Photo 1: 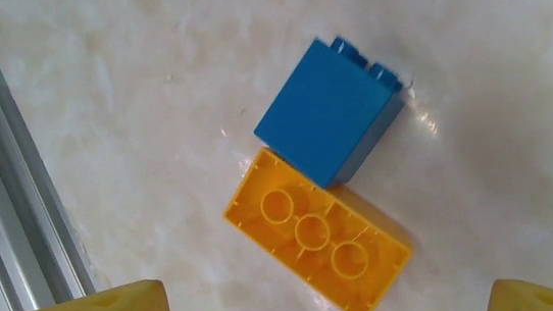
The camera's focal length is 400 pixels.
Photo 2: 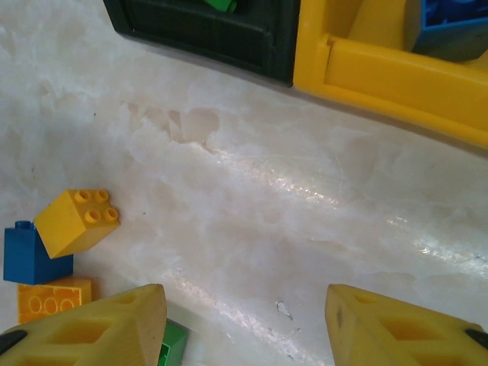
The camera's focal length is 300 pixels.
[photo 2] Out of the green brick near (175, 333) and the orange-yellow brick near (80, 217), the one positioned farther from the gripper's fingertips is the orange-yellow brick.
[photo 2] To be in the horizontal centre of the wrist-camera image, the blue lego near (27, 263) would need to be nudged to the right.
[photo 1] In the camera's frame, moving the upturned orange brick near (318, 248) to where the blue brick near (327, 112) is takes 0.3 centimeters to the right, 4.6 centimeters up and 1.1 centimeters back.
